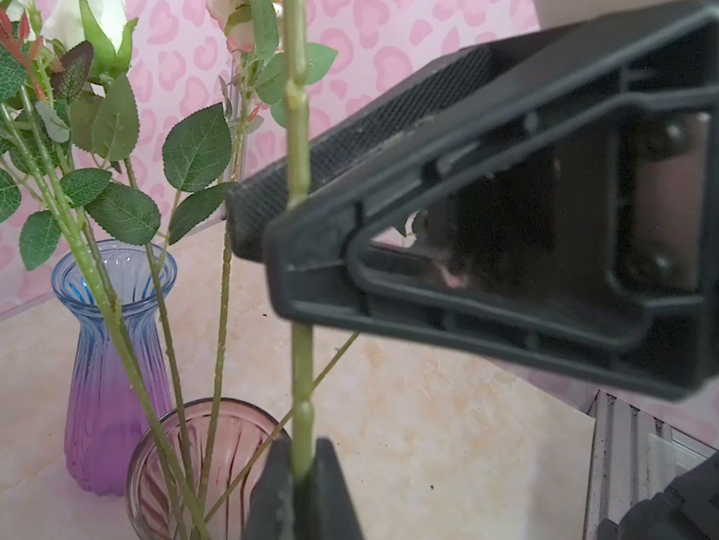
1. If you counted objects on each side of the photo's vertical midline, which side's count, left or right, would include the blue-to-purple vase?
left
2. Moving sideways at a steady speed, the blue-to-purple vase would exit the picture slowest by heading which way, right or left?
right
